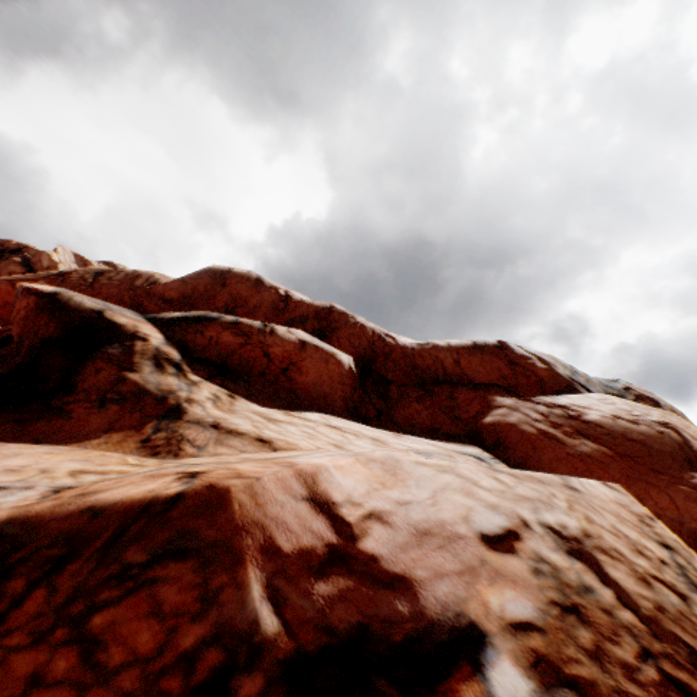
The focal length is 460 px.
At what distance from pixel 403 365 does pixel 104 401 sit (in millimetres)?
11427

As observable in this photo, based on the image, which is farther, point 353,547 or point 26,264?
point 26,264

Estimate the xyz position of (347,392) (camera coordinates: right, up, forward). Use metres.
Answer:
(-0.05, -1.62, 16.18)

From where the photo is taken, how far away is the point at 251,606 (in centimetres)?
321

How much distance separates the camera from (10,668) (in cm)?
301

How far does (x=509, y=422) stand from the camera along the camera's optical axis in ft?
50.8

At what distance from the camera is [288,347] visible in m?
15.5

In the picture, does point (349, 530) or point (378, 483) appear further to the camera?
point (378, 483)

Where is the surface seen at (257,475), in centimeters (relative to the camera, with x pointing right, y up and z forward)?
(-96, -135, 468)

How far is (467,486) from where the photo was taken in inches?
228

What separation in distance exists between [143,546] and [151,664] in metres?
1.09

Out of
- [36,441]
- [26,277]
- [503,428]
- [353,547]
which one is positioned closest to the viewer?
[353,547]

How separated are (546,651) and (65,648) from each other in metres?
3.67

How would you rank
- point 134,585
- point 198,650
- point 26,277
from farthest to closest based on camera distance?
1. point 26,277
2. point 134,585
3. point 198,650

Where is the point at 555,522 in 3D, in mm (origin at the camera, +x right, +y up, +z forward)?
(2438, -2080, 5446)

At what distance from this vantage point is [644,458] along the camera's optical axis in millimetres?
14759

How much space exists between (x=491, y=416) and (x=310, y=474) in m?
12.1

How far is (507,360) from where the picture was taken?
1970 centimetres

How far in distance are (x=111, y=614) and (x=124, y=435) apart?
261 inches

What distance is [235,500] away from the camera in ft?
13.5

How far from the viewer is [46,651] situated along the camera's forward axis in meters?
3.07

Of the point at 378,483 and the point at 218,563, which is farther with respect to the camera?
the point at 378,483

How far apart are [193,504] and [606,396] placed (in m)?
18.9
